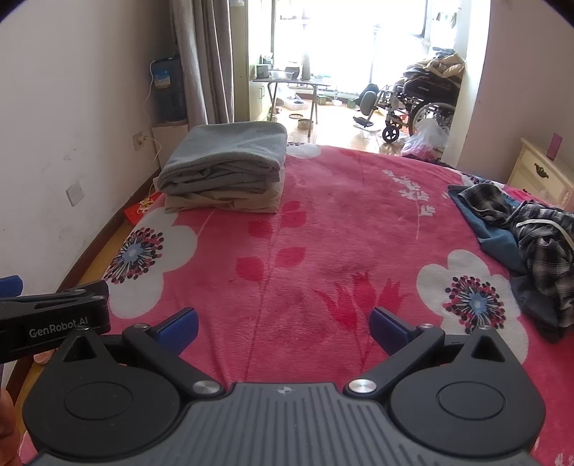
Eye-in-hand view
> Would you say the pink floral blanket at 323,229 lies more than 0.3 m from where the camera is? Return JSON.
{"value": true}
> Would you say the point at 453,157 lies more than 0.9 m from where the camera is? Return JSON.
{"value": true}
> Would you say the point at 416,190 lies more than 0.7 m from where the camera is? Return JSON.
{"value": false}
> Would you say the point at 416,323 lies more than 0.4 m from where the camera is? Return JSON.
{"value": false}
> Would you say the point at 453,52 lies more than 0.7 m from where the camera is? Return JSON.
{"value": true}
> Would you say the point at 376,178 lies more than 0.39 m from where the camera is? Return JSON.
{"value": true}
